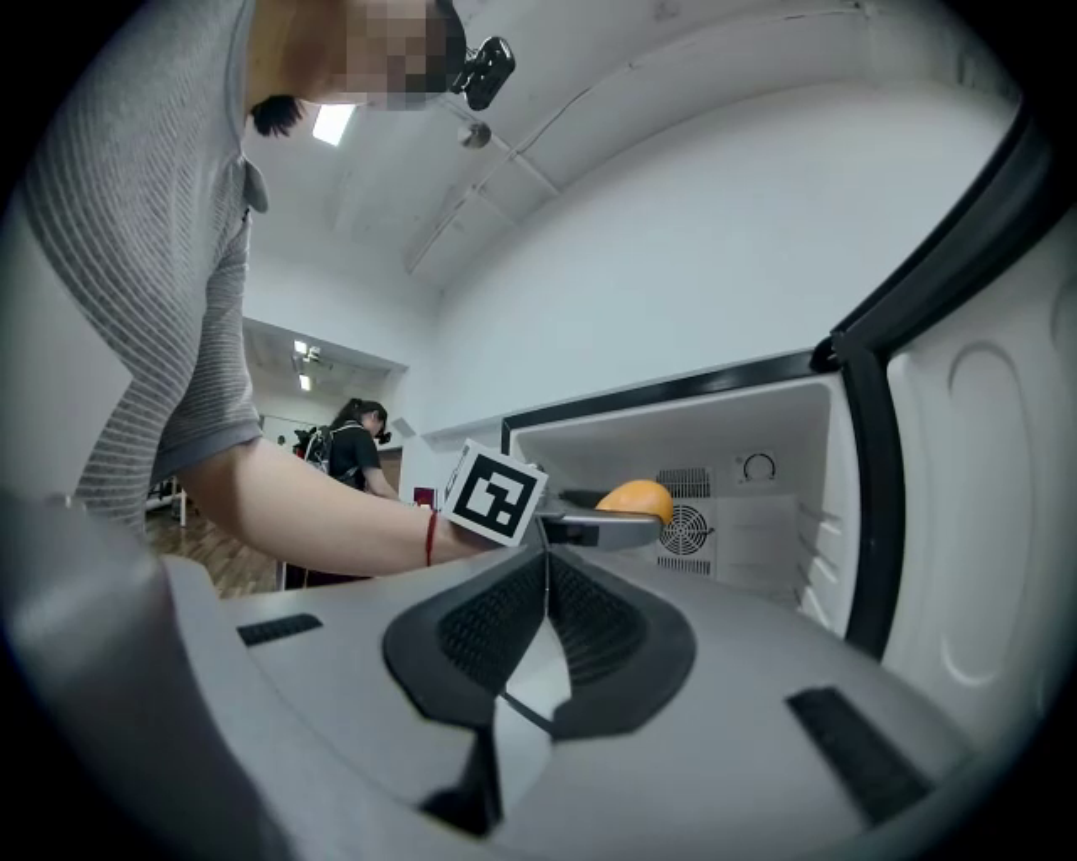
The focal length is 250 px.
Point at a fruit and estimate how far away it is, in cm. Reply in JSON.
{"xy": [635, 500], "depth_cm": 23.7}
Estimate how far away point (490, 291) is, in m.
1.84
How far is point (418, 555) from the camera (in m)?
0.18
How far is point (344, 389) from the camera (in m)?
3.60
